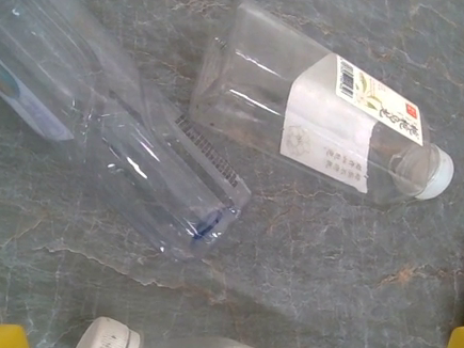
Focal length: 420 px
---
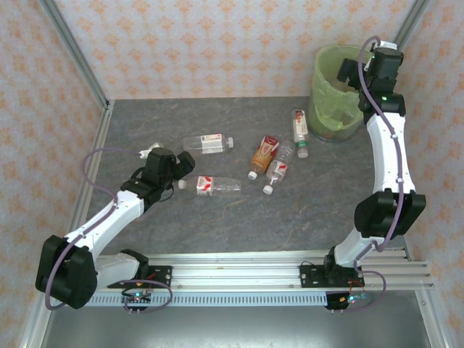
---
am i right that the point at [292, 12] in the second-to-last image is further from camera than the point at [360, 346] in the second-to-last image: Yes.
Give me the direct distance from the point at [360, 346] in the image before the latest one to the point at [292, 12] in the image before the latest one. 24.7 centimetres.
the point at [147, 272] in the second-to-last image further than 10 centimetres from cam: Yes.
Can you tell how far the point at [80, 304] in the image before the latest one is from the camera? 20.0 centimetres.
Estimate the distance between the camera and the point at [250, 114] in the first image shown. 24.0 centimetres.
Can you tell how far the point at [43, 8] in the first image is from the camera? 17.5 centimetres.
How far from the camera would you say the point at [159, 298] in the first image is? 21.9 centimetres.
